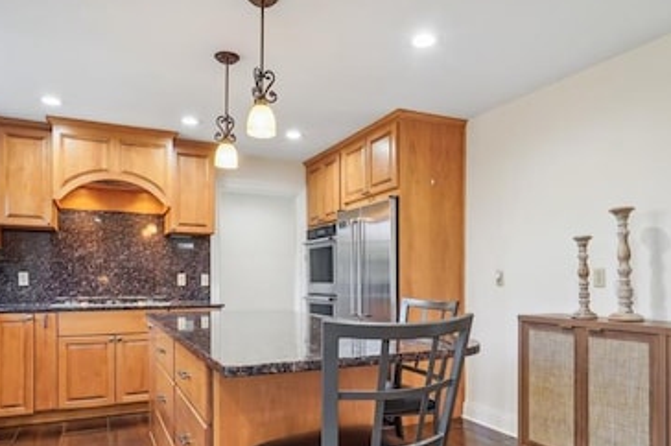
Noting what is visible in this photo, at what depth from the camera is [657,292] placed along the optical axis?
2.61m

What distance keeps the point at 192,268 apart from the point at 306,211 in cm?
134

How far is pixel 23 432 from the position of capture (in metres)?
3.42

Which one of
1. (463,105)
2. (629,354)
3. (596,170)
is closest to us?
(629,354)

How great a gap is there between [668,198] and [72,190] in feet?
13.6

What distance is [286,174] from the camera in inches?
208

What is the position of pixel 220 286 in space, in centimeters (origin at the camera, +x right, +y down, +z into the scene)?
(-120, 68, 504)

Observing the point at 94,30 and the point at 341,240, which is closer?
the point at 94,30

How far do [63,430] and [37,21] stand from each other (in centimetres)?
274

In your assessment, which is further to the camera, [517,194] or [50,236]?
[50,236]

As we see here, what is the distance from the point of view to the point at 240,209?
5438 millimetres

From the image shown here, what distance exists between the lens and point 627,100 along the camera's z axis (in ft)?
9.51

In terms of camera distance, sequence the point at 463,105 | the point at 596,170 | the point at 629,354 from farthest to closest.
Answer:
the point at 463,105 > the point at 596,170 > the point at 629,354

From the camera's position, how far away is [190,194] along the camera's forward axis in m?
4.46

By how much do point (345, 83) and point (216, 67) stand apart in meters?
0.81

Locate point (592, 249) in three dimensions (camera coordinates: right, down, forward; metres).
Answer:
(1.54, 0.18, 2.99)

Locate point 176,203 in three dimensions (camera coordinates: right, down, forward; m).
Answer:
(-1.41, -0.15, 4.37)

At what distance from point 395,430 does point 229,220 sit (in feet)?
11.5

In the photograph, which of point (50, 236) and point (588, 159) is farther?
point (50, 236)

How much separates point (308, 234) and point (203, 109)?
1.83 m

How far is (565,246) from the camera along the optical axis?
10.3ft

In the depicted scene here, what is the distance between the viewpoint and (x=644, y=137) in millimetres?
2790

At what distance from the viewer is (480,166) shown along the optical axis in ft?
12.8
